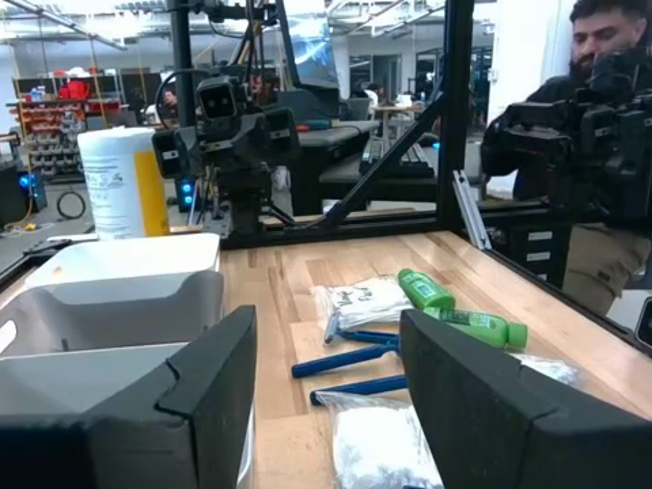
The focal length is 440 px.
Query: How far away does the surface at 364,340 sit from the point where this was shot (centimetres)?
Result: 39.2 cm
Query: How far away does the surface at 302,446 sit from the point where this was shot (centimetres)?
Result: 27.9 cm
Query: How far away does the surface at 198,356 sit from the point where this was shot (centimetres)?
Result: 7.5 cm
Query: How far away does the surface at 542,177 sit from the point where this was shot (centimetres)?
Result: 81.3 cm
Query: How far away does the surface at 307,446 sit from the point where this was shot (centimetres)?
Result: 27.9 cm
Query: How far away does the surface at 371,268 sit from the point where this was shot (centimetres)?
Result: 62.6 cm
